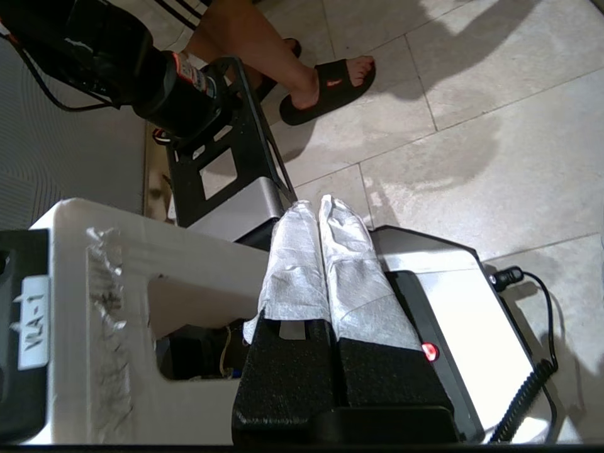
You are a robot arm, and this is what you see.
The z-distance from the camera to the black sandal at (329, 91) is 128.1 cm.
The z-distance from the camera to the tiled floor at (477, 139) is 106.6 cm.
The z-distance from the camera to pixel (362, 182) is 119.0 cm.
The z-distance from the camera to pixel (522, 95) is 105.3 cm.
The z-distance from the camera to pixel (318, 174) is 127.5 cm.
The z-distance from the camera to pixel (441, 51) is 122.3 cm.
